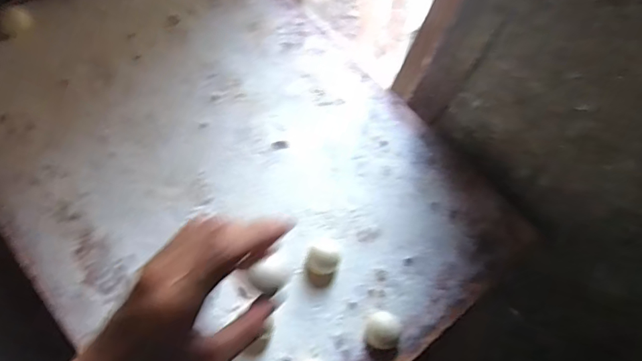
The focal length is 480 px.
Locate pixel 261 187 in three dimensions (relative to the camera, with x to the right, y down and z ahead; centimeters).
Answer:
(-6.5, 0.7, 50.5)

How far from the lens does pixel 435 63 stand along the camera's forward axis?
549 millimetres

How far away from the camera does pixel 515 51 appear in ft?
1.543

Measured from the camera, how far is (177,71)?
55.0 cm

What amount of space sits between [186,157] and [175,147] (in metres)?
0.018

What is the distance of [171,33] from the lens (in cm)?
57.6

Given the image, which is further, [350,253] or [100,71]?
[100,71]

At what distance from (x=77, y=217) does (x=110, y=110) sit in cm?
13.1

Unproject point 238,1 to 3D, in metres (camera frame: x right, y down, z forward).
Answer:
(-0.109, -0.228, 0.615)

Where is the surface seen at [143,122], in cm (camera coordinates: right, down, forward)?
(-19.9, -6.4, 51.7)

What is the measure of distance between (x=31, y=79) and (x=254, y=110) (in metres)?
0.260

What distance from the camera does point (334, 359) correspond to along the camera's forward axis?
0.444 meters

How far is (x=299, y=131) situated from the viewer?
540 mm

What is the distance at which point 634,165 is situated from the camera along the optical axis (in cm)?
44.4

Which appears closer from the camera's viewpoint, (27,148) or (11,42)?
(27,148)

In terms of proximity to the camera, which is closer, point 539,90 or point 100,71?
point 539,90

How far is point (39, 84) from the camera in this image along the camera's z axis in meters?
0.522

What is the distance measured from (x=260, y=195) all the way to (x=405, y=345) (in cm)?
20.3

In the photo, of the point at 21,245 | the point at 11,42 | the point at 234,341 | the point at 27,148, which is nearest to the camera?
the point at 234,341

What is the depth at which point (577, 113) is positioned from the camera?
0.461 m

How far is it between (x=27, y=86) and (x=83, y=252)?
218mm

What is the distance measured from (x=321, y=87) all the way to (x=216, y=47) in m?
0.136

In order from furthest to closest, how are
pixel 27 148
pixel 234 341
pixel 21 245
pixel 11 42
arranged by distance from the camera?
pixel 11 42 > pixel 27 148 > pixel 21 245 > pixel 234 341
